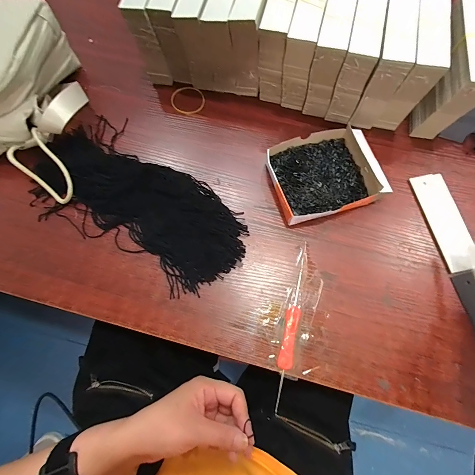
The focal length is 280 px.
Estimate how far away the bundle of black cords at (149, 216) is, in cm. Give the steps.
Edge pixels: (48, 142), (232, 270)
True size ≈ 28.7 cm
Apparent size = √((232 − 48)² + (270 − 142)²) = 224 px
Distance = focal length × true size ÷ apparent size = 280 × 28.7 ÷ 224 = 35.9 cm
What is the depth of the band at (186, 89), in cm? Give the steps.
Edge pixels: (170, 100), (205, 100)
True size ≈ 5.2 cm
Apparent size = 205 − 170 = 35 px
Distance = focal length × true size ÷ apparent size = 280 × 5.2 ÷ 35 = 41.6 cm
